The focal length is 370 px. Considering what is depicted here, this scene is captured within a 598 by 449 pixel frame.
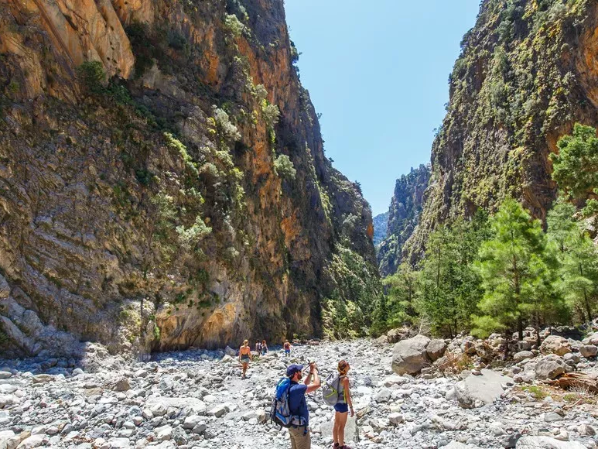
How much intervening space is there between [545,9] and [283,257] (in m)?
46.4

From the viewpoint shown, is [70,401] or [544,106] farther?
[544,106]

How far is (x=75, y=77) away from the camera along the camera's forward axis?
21713 millimetres

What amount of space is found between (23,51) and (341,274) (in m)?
51.2

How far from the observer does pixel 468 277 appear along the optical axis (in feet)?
74.6

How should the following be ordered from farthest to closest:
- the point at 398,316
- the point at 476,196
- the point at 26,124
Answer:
the point at 476,196 > the point at 398,316 > the point at 26,124

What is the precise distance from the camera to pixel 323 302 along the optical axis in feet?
172

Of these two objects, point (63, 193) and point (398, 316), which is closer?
point (63, 193)

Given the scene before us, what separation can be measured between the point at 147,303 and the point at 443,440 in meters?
16.3

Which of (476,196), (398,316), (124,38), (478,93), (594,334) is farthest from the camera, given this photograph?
(478,93)

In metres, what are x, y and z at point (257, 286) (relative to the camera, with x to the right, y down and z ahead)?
(-3.82, 5.82, 34.72)

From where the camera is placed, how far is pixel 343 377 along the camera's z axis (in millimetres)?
6501

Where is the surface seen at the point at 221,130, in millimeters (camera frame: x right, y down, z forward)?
(-6474, -7913, 31117)

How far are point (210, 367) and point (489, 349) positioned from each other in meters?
12.1

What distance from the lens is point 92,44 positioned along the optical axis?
22.9 meters

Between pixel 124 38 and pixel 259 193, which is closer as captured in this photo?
pixel 124 38

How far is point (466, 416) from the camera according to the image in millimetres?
7730

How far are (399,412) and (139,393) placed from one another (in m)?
7.05

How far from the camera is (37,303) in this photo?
15166 mm

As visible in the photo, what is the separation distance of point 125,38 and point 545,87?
43.7m

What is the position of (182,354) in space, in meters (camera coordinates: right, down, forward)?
(-6.41, 7.15, 20.40)

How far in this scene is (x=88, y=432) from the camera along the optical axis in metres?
7.61

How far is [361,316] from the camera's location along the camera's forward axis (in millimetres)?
55078
